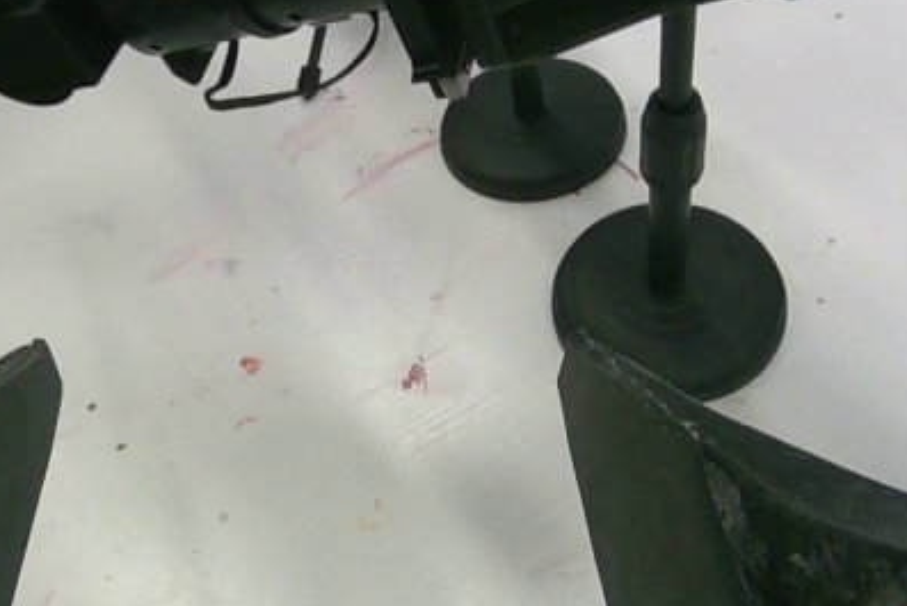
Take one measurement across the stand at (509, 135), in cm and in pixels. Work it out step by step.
Actual span ≈ 10.9 cm
Opposite edges: (441, 148), (625, 115)
Span in the image = √((625 − 441)² + (148 − 115)²) = 187 px
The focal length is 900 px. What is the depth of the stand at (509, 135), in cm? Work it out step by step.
Depth = focal length × actual span / span in the image = 900 × 10.9 / 187 = 52.5 cm
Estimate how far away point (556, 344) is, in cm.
45.3
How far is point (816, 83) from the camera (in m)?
0.52
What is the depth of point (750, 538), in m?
0.08
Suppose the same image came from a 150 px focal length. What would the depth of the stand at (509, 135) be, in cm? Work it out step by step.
Depth = focal length × actual span / span in the image = 150 × 10.9 / 187 = 8.7 cm
